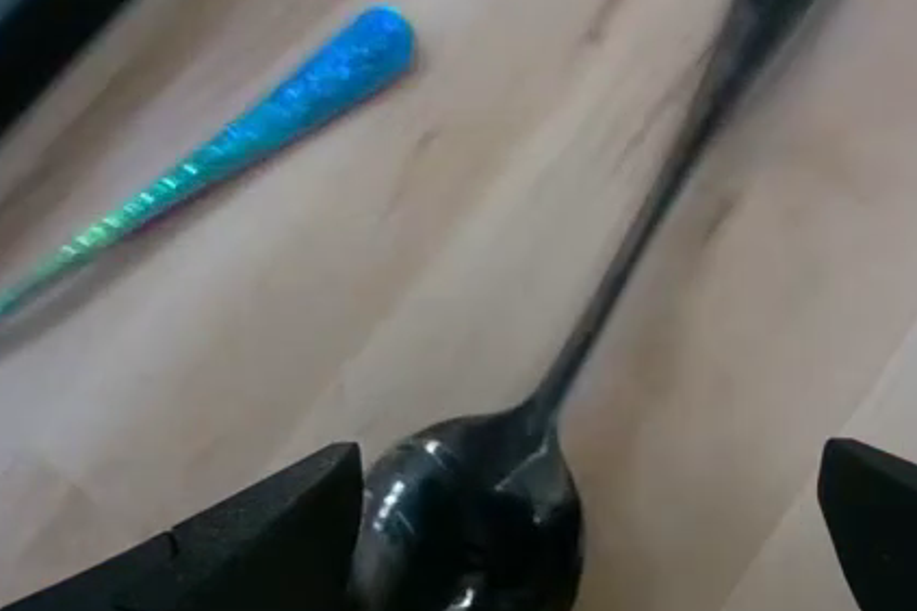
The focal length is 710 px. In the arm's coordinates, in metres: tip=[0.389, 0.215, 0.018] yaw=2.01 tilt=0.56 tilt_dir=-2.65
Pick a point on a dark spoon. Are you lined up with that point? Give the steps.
Dark spoon: at (478, 557)
Going straight down, the gripper lands at: (586, 475)
Error right in the picture ≈ -0.019 m
Error up in the picture ≈ -0.015 m
Picture right, in the arm's axes = (cos(yaw), sin(yaw)) = (cos(2.01), sin(2.01)) = (-0.425, 0.905)
Picture up, in the arm's axes = (-sin(yaw), cos(yaw)) = (-0.905, -0.425)
Move = error right × picture right + error up × picture up = -0.019 × (-0.425, 0.905) + (-0.015) × (-0.905, -0.425) = (0.022, -0.011) m
Goal = tip + move = (0.389, 0.215) + (0.022, -0.011) = (0.411, 0.204) m
Length of the move = √(0.022² + (-0.011)²) = 0.025 m
Lined up (within 0.02 m)? 0.025 ≥ 0.02, so no
